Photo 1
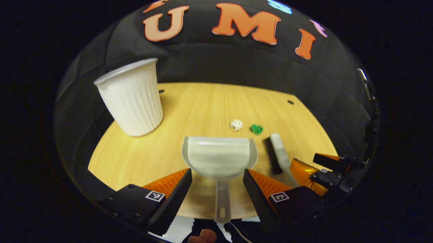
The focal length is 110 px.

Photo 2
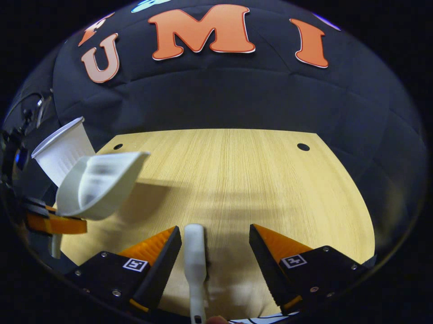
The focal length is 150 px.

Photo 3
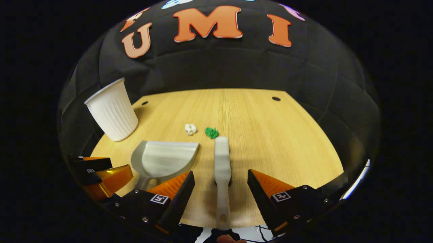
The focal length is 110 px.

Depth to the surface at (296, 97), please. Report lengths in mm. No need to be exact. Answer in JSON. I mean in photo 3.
{"result_mm": 498}
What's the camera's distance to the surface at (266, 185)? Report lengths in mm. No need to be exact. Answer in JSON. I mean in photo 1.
{"result_mm": 83}
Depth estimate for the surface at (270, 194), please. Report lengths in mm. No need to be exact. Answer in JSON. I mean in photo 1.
{"result_mm": 65}
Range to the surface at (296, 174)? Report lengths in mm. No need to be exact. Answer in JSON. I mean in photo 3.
{"result_mm": 164}
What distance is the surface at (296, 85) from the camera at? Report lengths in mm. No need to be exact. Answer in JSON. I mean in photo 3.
{"result_mm": 448}
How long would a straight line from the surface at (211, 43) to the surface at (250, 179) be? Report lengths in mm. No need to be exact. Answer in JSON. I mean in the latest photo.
{"result_mm": 519}
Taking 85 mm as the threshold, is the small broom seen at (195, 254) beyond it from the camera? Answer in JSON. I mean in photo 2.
{"result": true}
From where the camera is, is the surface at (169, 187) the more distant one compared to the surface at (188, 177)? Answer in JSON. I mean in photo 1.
{"result": false}
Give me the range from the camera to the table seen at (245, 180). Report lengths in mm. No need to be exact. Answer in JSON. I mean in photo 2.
{"result_mm": 351}
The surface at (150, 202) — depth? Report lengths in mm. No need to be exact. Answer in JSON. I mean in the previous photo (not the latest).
{"result_mm": 298}
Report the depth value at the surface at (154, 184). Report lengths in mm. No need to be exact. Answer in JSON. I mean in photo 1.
{"result_mm": 79}
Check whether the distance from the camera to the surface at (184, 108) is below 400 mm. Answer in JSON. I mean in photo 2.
{"result": false}
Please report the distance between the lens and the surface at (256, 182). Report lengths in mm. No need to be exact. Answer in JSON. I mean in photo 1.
{"result_mm": 93}
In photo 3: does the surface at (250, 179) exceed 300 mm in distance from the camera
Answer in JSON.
{"result": false}
